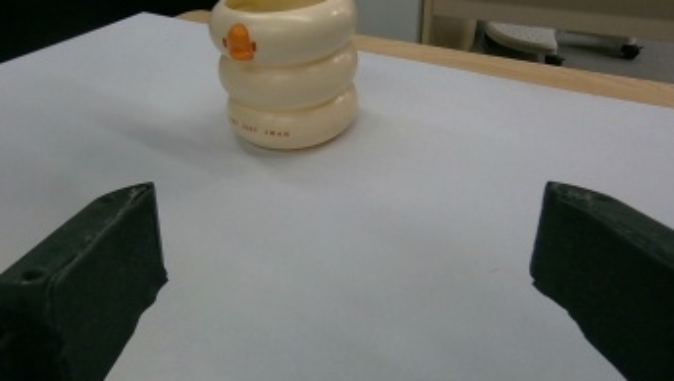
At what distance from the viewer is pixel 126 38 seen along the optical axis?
1.760ft

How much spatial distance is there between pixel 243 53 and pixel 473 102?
19.9 centimetres

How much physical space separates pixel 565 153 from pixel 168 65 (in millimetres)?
392

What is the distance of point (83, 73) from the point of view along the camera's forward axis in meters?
0.449

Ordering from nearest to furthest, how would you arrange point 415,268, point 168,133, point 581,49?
point 415,268 < point 168,133 < point 581,49

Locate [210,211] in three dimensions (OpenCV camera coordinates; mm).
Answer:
(-80, 13, 265)

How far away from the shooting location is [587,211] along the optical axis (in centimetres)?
8.2

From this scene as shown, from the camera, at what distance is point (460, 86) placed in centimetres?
38.1

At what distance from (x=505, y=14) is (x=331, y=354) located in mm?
1421

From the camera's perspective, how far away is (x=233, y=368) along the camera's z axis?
0.185 m

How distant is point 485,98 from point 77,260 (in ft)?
1.155

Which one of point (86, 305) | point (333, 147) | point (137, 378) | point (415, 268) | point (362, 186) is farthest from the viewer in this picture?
point (333, 147)

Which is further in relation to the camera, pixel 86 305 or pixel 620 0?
pixel 620 0

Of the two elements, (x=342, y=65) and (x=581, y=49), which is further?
(x=581, y=49)

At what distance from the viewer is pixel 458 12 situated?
1418 millimetres

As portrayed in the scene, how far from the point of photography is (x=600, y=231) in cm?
7.9

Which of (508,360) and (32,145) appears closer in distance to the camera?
(508,360)

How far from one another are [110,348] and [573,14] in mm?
1483

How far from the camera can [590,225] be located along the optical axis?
0.266ft

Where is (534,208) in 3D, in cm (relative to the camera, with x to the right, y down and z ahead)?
(11.5, 1.0, 25.7)

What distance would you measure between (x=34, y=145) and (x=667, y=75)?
205.3cm

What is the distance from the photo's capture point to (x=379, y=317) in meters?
0.202

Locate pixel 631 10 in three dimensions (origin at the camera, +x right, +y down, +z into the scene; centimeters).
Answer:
(79.4, -48.6, 117.2)
